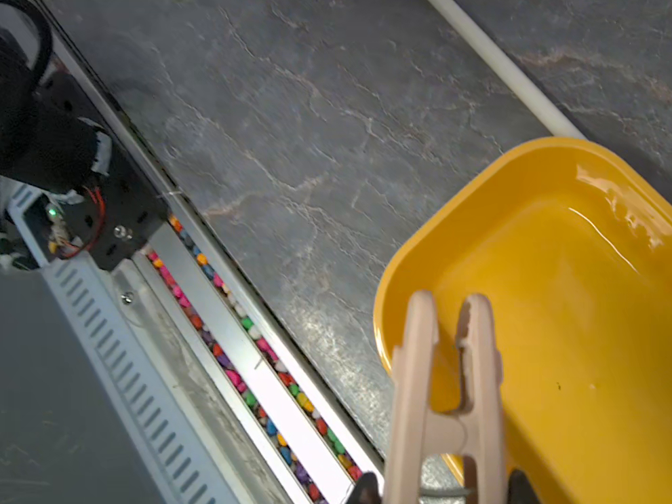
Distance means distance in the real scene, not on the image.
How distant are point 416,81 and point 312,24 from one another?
111mm

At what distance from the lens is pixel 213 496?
34.7 cm

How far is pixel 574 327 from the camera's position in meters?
0.26

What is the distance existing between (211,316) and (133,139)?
0.571ft

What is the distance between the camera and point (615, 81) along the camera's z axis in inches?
11.05

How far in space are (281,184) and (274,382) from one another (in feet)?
0.46

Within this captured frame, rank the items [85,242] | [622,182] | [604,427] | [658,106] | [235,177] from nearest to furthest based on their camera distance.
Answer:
[622,182] → [604,427] → [658,106] → [235,177] → [85,242]

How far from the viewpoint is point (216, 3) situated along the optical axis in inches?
17.49

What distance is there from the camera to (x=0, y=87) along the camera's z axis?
33.5cm

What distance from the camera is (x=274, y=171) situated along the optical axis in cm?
38.0

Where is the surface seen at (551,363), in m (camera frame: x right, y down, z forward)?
(0.133, 0.064, 0.262)

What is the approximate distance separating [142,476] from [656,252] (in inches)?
14.89

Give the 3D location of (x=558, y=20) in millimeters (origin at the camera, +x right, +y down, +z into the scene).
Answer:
(164, -160, 307)

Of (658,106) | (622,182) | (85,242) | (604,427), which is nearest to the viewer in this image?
(622,182)

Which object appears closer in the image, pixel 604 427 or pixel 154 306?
pixel 604 427

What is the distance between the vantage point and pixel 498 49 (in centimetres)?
30.2

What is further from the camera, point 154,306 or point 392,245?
point 154,306

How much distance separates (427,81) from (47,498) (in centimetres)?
40.9

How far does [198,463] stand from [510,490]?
1.041 feet

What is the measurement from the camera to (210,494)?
348 mm

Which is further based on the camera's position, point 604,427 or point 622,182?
point 604,427

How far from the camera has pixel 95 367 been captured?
1.346ft

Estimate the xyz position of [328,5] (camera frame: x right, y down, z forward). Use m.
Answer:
(-0.003, -0.195, 0.393)
